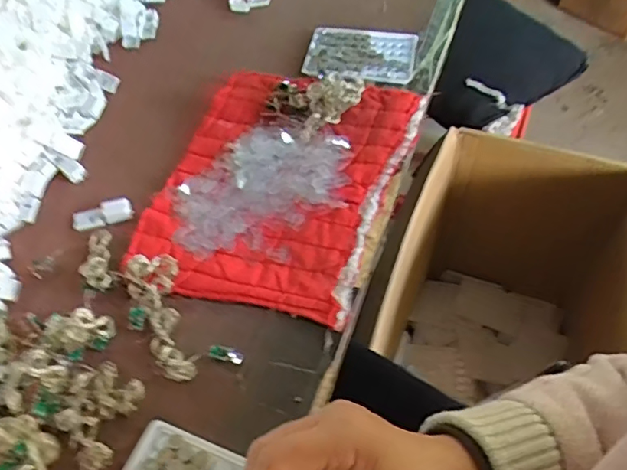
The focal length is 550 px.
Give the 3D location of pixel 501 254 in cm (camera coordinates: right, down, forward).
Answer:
(38.6, 4.0, 113.5)

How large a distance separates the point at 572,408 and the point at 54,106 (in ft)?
1.956

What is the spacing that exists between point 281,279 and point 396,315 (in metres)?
0.766

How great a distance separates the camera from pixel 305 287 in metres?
0.479

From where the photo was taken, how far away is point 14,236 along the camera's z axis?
0.540m

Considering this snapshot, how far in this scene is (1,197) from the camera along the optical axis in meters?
0.542

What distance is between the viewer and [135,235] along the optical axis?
0.522m

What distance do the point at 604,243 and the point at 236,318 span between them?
2.612 ft

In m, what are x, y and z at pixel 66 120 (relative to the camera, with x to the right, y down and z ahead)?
(-0.277, -0.129, 0.610)

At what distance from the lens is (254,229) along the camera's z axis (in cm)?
52.2

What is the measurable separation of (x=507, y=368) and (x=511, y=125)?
0.458 meters

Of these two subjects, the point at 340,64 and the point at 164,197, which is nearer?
the point at 164,197

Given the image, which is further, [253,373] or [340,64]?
[340,64]

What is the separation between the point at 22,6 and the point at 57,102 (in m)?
0.127

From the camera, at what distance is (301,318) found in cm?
46.5

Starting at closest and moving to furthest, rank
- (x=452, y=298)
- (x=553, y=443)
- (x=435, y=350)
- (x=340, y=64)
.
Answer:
(x=553, y=443)
(x=340, y=64)
(x=435, y=350)
(x=452, y=298)

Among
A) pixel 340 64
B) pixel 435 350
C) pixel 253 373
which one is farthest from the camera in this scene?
pixel 435 350

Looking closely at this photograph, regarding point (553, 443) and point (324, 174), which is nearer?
point (553, 443)

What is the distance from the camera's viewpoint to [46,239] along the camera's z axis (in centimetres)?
53.2

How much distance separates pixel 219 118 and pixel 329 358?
0.310 m

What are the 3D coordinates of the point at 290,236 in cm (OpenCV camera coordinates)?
(-2.2, 0.2, 51.6)

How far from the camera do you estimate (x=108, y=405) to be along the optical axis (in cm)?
41.1

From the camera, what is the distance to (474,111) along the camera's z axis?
3.049 feet
